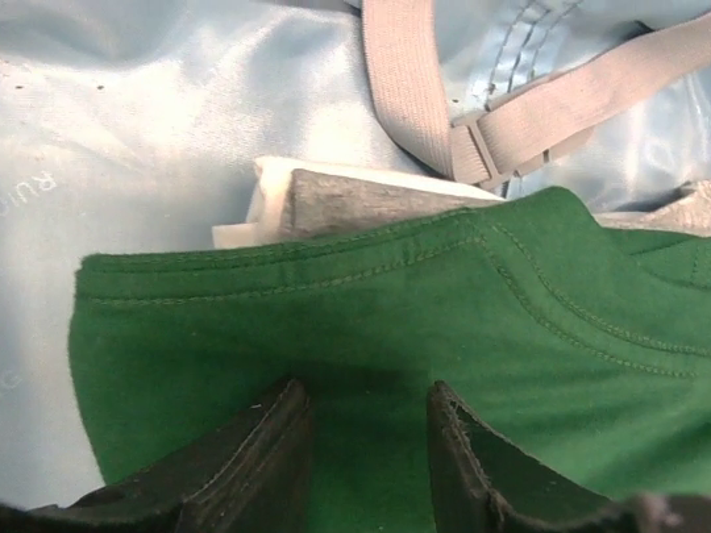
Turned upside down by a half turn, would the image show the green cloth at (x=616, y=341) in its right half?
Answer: no
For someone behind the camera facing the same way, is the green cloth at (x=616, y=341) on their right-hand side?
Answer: yes
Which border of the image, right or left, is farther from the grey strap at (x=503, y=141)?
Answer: left
